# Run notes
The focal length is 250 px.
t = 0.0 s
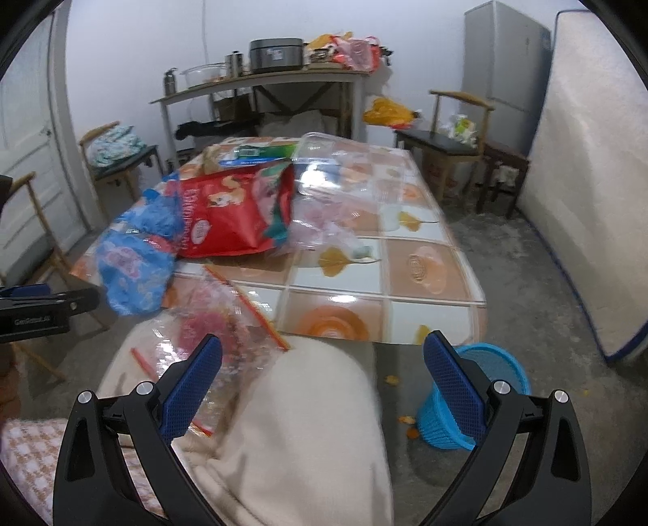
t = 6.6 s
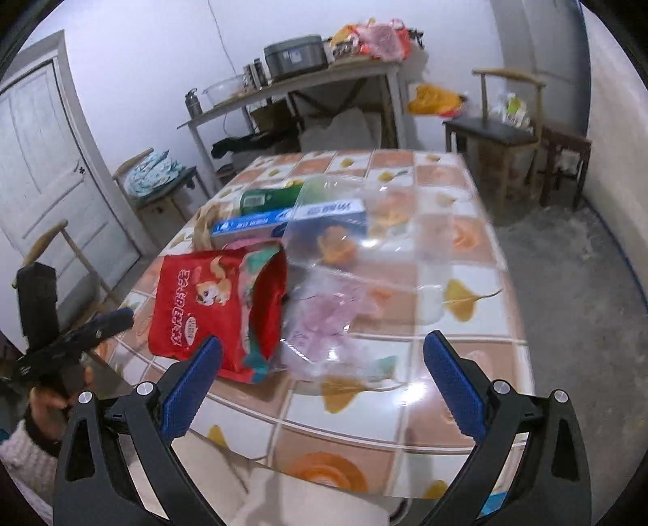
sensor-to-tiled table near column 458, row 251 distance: 26.2 centimeters
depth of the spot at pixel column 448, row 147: 100.4 centimeters
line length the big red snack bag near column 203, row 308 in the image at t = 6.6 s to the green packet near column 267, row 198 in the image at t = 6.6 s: 18.7 centimeters
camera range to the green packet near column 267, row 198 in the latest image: 35.3 centimeters
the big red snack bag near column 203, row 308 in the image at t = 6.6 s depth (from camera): 24.4 centimeters
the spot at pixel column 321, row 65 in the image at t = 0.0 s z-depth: 84.8 centimeters
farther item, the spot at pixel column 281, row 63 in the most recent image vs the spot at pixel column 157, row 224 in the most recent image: the spot at pixel column 157, row 224 in the most recent image
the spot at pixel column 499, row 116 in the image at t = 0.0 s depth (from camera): 122.0 centimeters
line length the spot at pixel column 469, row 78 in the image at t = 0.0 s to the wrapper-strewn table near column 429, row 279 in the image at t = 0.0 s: 224.5 centimeters
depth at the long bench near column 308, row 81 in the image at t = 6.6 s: 80.3 centimeters
